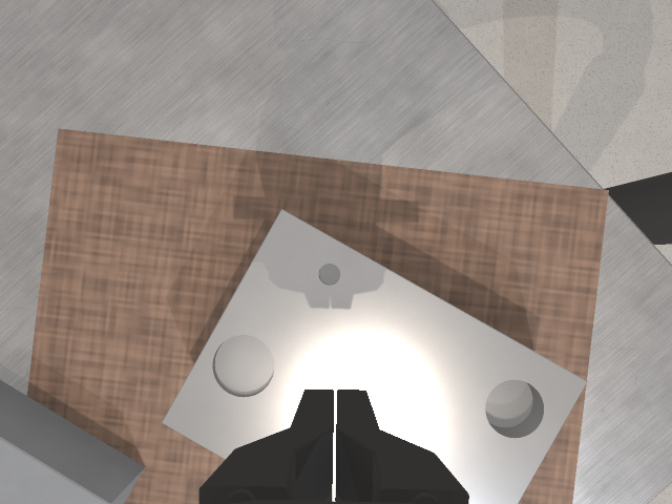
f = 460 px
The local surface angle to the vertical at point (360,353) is 90 degrees.
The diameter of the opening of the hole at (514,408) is 3.0 centimetres.
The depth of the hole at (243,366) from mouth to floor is 0.4 centimetres.
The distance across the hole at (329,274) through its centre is 1.1 centimetres.
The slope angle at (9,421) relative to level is 90 degrees.
